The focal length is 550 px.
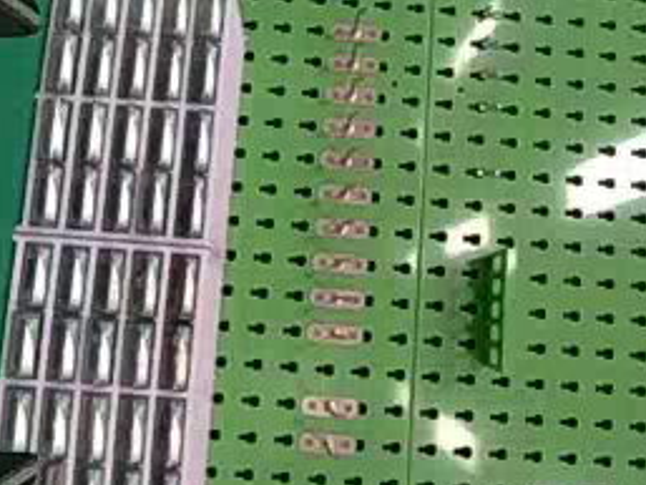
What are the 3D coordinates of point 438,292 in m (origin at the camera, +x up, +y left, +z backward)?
(-0.072, -0.164, -0.779)

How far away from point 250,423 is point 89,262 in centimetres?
31.0

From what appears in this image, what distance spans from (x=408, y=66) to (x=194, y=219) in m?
0.41

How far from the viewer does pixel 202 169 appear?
62.4 cm

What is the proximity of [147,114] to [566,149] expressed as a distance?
609 millimetres

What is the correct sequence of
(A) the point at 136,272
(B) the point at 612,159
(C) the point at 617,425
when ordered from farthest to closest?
(B) the point at 612,159 > (C) the point at 617,425 > (A) the point at 136,272

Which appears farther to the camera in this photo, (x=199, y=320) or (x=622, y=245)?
(x=622, y=245)

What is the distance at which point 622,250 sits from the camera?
2.622 feet

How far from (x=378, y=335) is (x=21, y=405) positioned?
450 mm

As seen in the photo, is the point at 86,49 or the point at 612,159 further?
the point at 612,159

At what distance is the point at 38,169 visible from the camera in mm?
613

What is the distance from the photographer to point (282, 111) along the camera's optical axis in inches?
31.45

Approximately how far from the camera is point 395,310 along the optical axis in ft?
2.53

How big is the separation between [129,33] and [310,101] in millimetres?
270

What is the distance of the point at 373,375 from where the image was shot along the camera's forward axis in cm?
75.5

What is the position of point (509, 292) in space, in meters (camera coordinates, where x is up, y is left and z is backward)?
(-0.065, -0.241, -0.712)

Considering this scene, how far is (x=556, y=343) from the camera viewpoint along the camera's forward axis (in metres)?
0.78

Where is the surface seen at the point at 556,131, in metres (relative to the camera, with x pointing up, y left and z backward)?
(0.165, -0.347, -0.816)

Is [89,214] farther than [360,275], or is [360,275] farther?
[360,275]

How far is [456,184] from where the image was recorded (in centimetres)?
79.8

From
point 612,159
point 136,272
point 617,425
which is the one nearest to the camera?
point 136,272

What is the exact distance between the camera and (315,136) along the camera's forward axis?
2.612 ft

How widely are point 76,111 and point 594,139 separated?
0.72 meters
